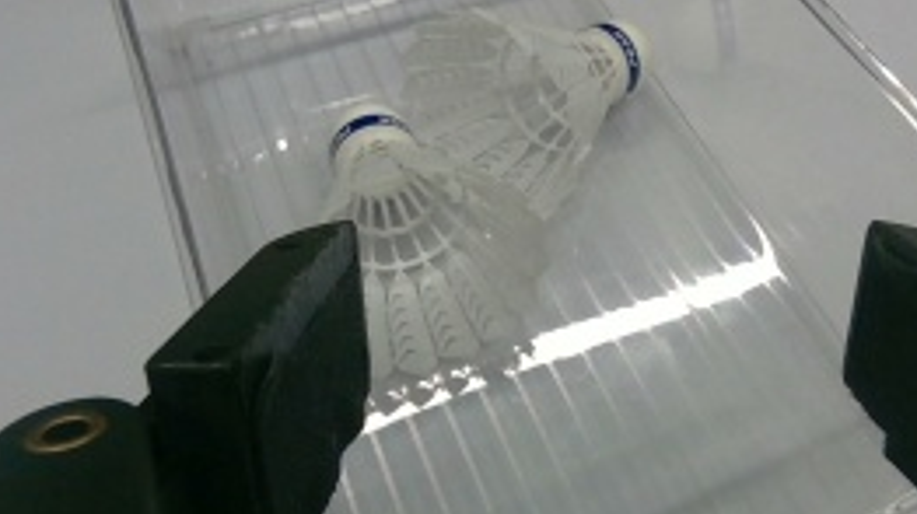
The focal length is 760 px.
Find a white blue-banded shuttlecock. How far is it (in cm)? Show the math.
Position in the image: (446, 225)
Endpoints: (401, 120), (474, 357)
Span in pixels = sqrt((474 - 401)^2 + (357 - 120)^2) = 248 px
True span ≈ 7.2 cm
Depth = focal length * true span / span in pixels = 760 * 7.2 / 248 = 22.1 cm
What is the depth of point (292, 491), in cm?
7.6
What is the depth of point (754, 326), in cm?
22.7
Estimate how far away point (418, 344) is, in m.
0.216
